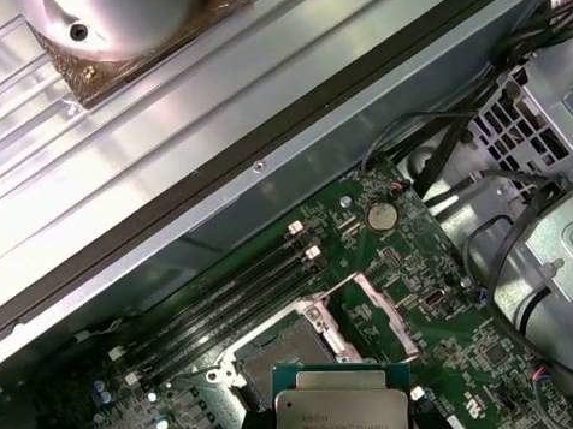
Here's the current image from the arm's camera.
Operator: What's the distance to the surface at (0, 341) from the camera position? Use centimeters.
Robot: 19.0 cm
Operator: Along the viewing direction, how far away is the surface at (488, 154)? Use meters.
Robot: 0.342 m
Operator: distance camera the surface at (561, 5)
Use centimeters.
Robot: 24.4 cm
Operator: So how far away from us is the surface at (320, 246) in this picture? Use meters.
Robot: 0.334 m
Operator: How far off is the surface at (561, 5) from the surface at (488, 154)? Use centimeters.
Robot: 11.7 cm
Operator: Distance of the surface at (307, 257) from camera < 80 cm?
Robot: Yes
